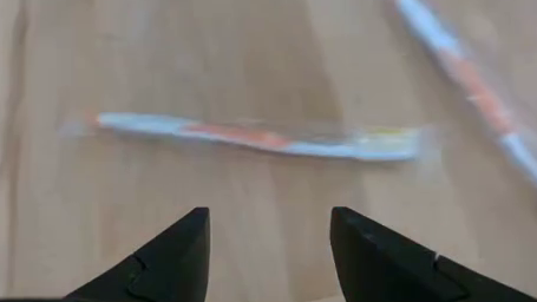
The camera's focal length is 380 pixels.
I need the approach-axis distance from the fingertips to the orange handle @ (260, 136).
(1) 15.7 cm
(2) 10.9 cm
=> (2)
